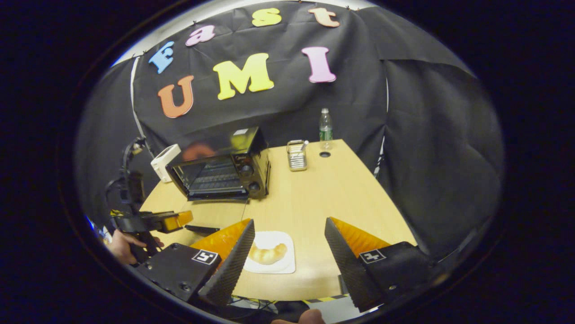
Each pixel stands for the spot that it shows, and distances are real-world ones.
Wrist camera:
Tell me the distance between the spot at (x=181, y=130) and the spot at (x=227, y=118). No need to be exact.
Just about 363 millimeters.

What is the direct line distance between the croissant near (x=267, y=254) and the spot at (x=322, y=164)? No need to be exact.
roughly 446 millimeters

